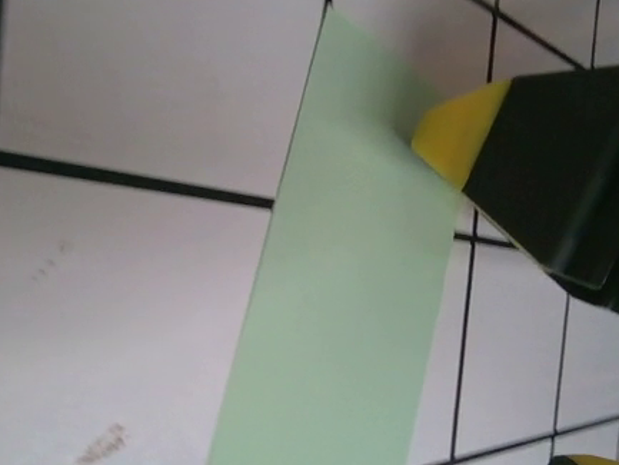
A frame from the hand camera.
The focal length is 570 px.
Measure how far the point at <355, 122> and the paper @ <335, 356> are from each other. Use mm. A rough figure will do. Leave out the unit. 83
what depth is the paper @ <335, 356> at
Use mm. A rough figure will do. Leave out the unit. 200
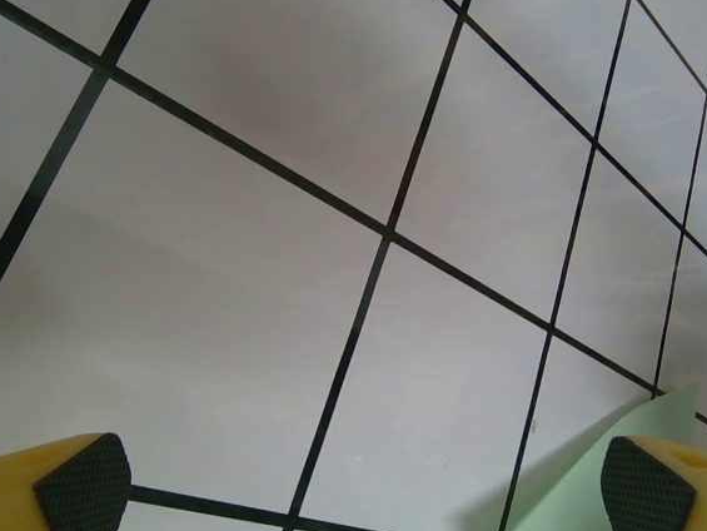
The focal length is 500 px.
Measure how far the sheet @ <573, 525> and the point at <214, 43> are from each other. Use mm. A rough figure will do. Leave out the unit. 251
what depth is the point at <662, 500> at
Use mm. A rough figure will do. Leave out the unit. 75
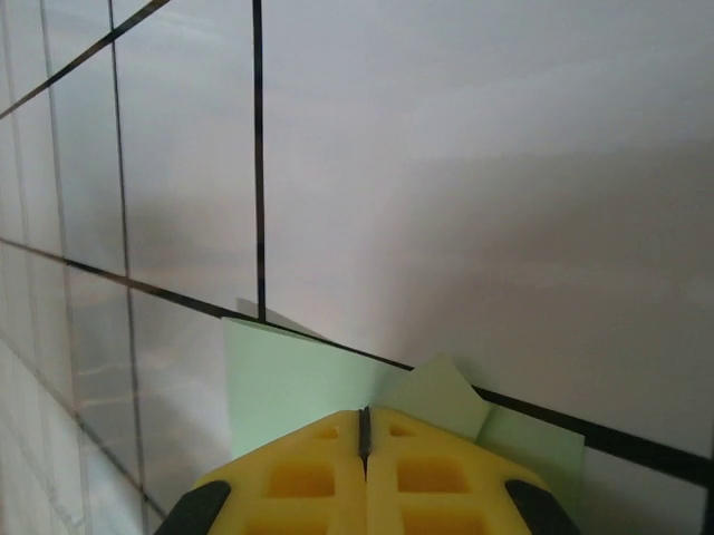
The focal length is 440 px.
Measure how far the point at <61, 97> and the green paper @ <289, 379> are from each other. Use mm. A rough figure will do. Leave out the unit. 216
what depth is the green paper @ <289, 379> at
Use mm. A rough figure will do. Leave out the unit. 114
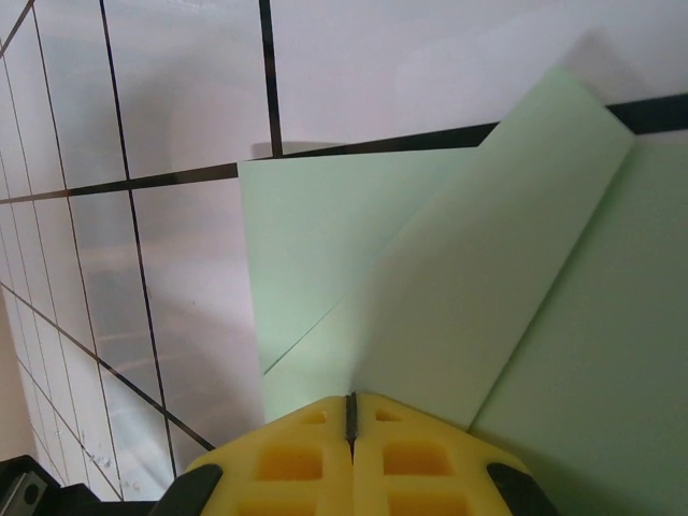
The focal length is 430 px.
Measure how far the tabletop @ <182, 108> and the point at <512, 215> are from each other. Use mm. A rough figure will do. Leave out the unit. 107
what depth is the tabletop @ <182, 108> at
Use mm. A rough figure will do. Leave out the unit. 128
